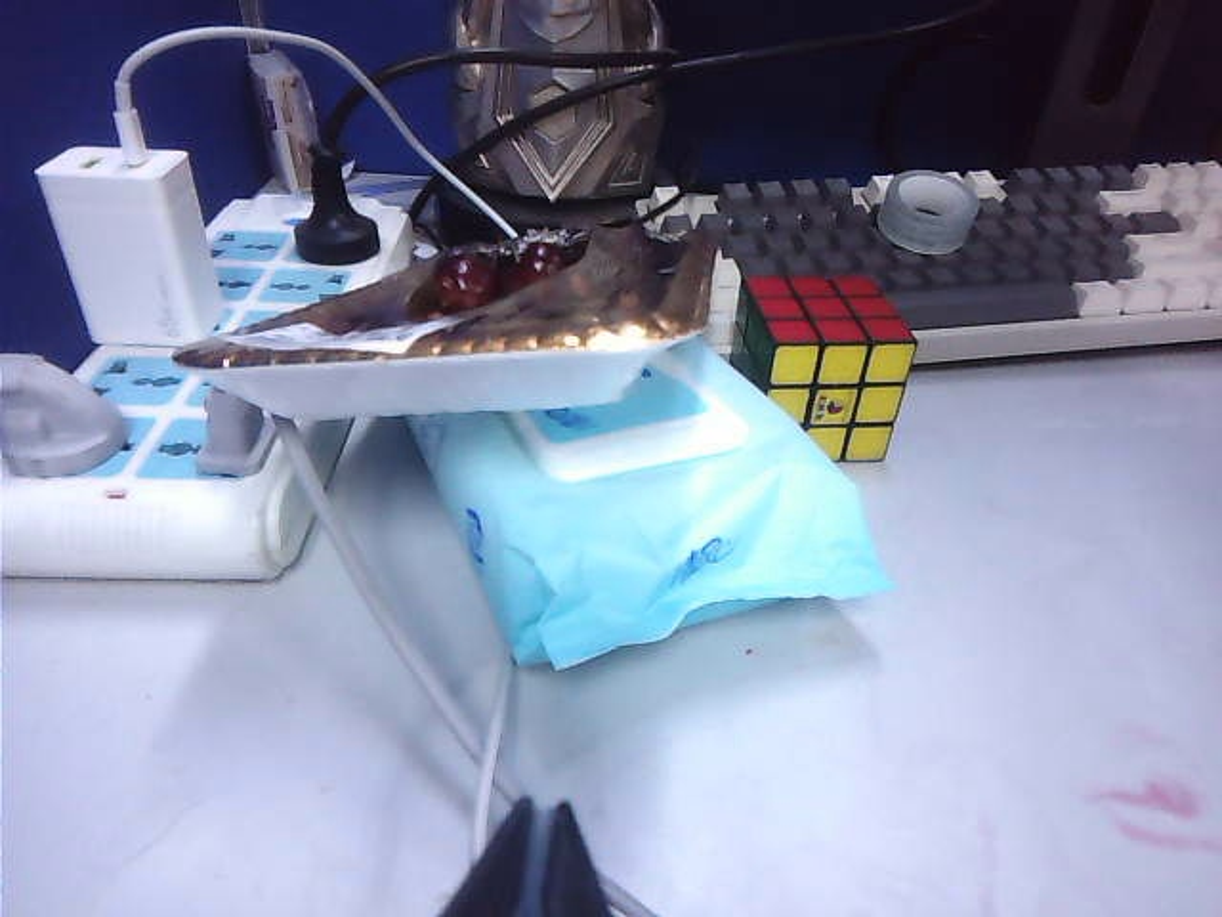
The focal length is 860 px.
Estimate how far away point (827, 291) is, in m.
0.348
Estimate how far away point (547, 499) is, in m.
0.258
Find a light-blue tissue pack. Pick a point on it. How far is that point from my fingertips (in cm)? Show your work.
Where the fingertips would meet: pixel (542, 808), depth ≈ 9.5 cm
Light-blue tissue pack: pixel (600, 564), depth ≈ 24.5 cm
Ahead = object depth − fingertip depth = 24.5 − 9.5 = 15.0 cm
Right of the fingertips ≈ 0.2 cm
Down from the fingertips ≈ -0.9 cm
Total distance = √(ahead² + right² + down²) = √(15.0² + 0.2² + (-0.9)²) = 15.0 cm
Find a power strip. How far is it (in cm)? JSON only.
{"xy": [142, 516], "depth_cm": 26.9}
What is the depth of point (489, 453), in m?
0.274
